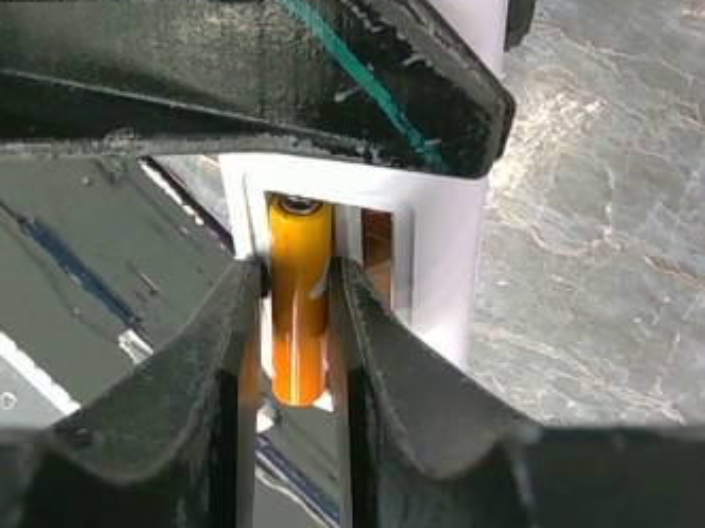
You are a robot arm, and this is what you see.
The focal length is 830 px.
Please give distance of the orange battery at pixel (x=302, y=348) from the spot at (x=555, y=98).
A. 1.1 inches
B. 5.2 inches
C. 3.1 inches
D. 1.8 inches
-> B
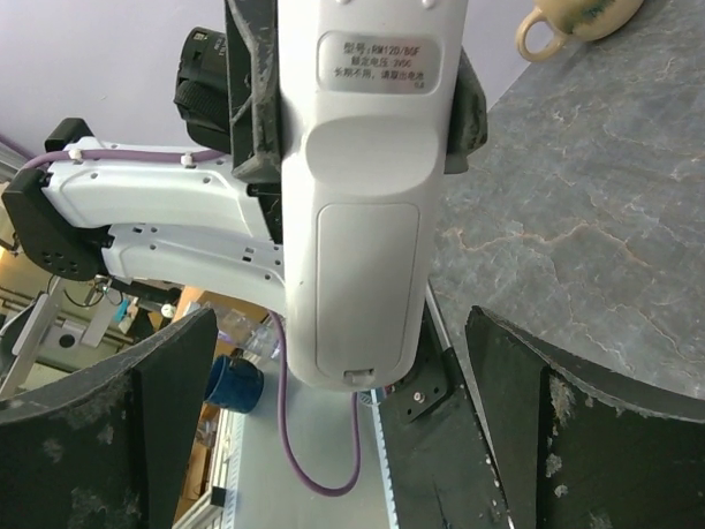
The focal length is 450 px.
Please give distance of the spot at (x=341, y=307) from the remote control at pixel (x=365, y=157).
A. 0.3 inches
B. 0.9 inches
C. 1.8 inches
D. 0.5 inches
-> C
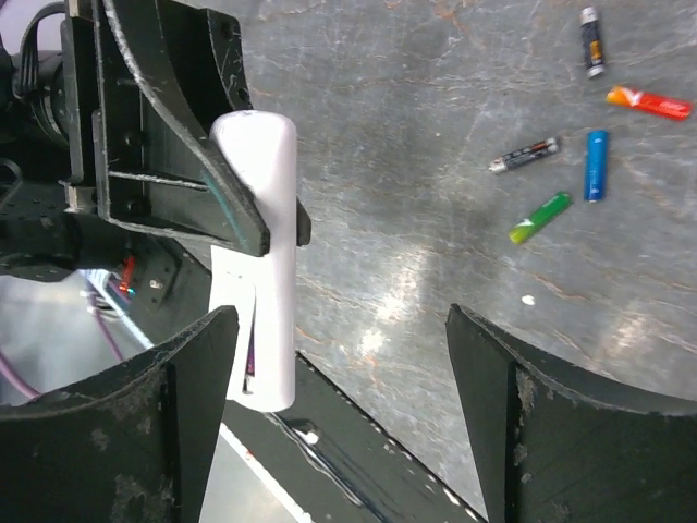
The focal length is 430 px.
Please give distance of the remote at pixel (x=264, y=263) from the spot at (x=607, y=327).
A. 8.7 inches
B. 4.9 inches
-> A
